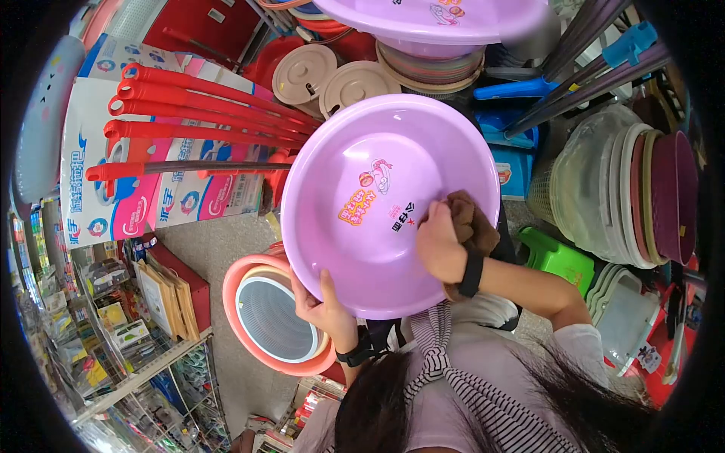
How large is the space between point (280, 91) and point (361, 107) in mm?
505

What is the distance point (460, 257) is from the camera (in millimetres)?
274

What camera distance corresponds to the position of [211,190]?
23.55 inches

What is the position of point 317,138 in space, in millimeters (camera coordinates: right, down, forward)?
(-47, -94, 240)

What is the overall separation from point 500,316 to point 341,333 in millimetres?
297

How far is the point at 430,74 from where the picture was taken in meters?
0.416

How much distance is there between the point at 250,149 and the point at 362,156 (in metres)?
0.549

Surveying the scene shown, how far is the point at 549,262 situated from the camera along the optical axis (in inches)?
18.68

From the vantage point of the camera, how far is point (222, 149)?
54.4 centimetres

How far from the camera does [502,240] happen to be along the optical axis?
420 millimetres

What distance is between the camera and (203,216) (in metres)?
0.624

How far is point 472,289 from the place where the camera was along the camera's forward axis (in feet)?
0.856

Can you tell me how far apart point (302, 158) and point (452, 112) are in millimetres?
196

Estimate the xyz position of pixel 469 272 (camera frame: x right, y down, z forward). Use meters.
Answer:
(0.137, 0.062, 0.264)

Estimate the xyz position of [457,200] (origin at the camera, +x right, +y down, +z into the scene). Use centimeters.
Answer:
(15.9, -3.9, 35.7)

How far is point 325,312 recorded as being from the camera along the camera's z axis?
29.3cm

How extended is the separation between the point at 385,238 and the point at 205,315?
1306mm

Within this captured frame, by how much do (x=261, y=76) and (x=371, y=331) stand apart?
0.983 m
